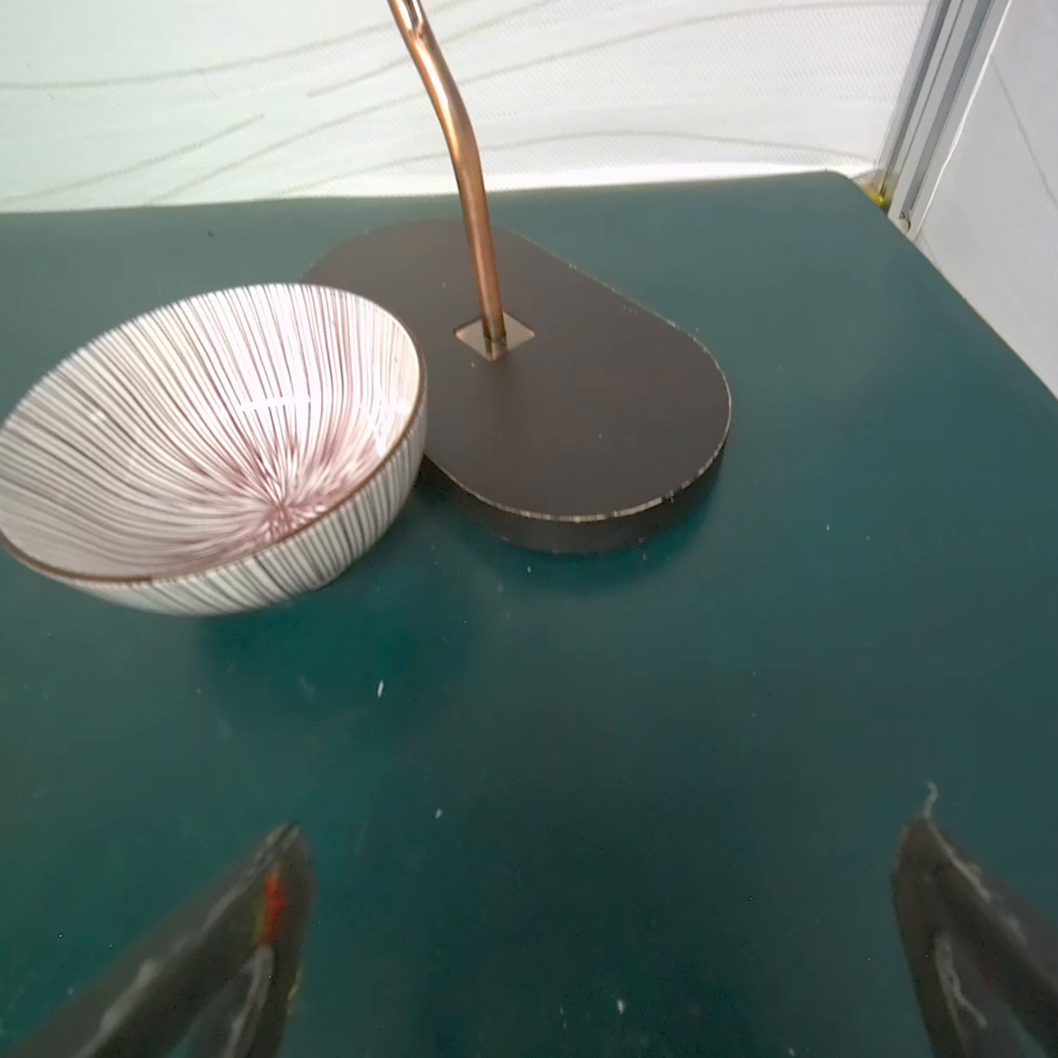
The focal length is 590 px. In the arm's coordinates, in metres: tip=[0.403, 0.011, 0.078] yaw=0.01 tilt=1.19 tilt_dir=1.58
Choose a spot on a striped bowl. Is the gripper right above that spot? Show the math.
Striped bowl: pixel (207, 438)
Going straight down, the gripper lands at: (589, 937)
Offset right in the picture ≈ -0.139 m
Offset up in the picture ≈ 0.134 m
Picture right, in the arm's axes = (cos(yaw), sin(yaw)) = (cos(0.01), sin(0.01)) = (1.000, 0.010)
Picture up, in the arm's axes = (-sin(yaw), cos(yaw)) = (-0.010, 1.000)
Move = offset right * picture right + offset up * picture up = -0.139 * (1.000, 0.010) + 0.134 * (-0.010, 1.000) = (-0.140, 0.133) m
Target = tip + move = (0.403, 0.011) + (-0.140, 0.133) = (0.263, 0.144) m
Length of the move = sqrt((-0.140)^2 + 0.133^2) = 0.193 m
Lined up (within 0.02 m)? 0.193 >= 0.02, so no
